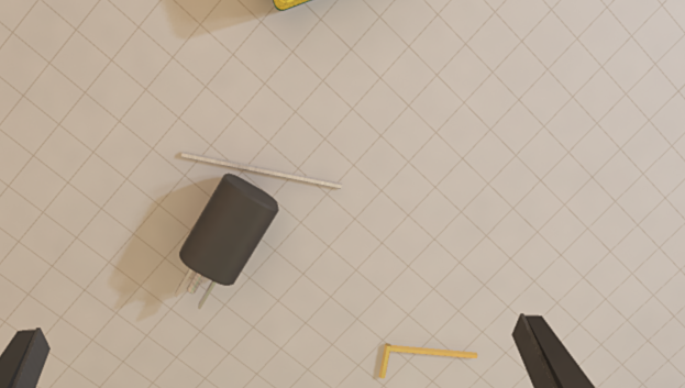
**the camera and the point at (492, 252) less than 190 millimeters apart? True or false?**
false

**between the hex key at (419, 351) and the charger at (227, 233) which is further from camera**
hex key

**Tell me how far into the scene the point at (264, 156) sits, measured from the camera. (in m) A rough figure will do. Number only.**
0.27

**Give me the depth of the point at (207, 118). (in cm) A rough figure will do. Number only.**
26

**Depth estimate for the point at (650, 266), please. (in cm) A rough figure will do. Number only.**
32

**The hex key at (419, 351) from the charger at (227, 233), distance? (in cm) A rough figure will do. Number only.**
13

